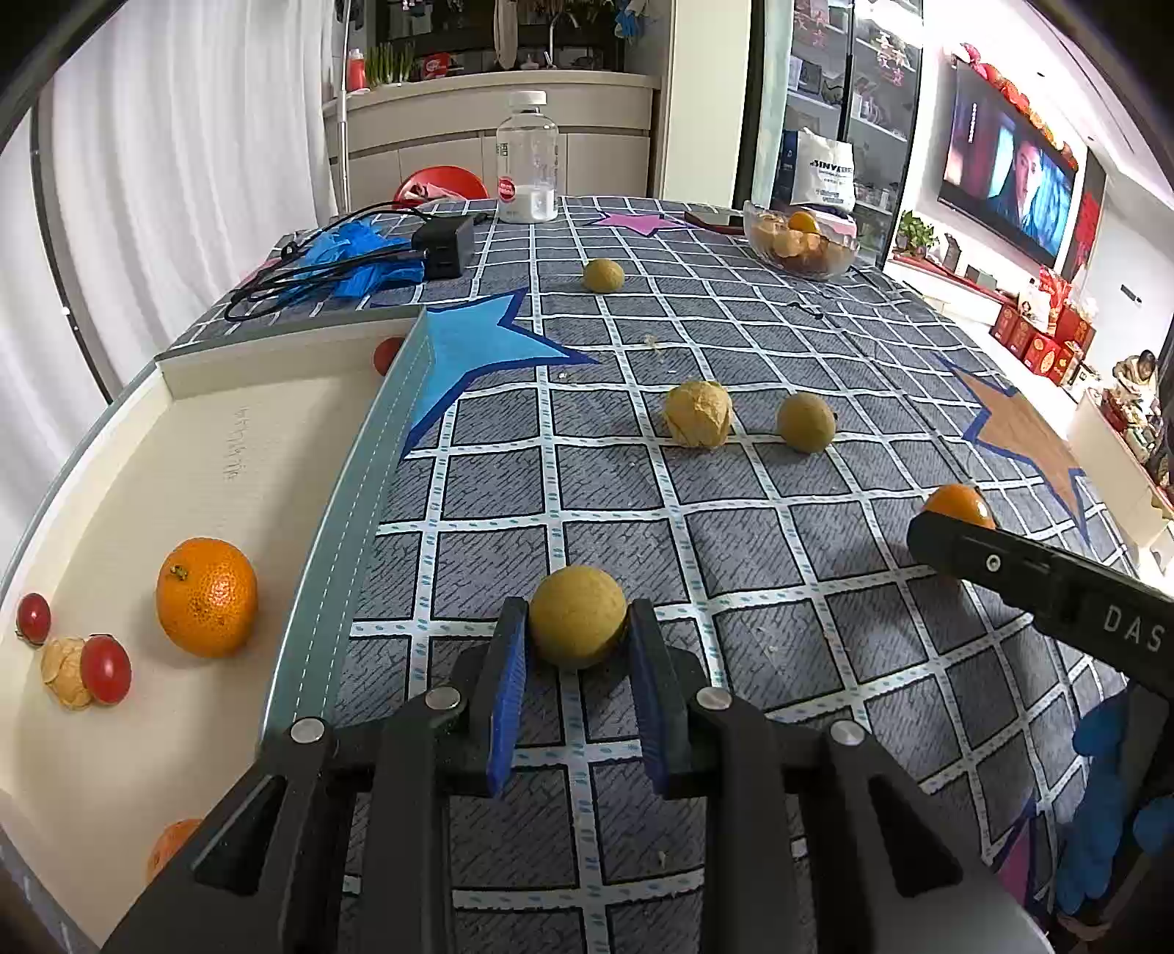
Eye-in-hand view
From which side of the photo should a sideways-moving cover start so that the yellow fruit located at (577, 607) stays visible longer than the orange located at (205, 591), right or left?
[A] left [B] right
A
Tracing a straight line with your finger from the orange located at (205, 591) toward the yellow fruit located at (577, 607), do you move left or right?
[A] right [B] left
A
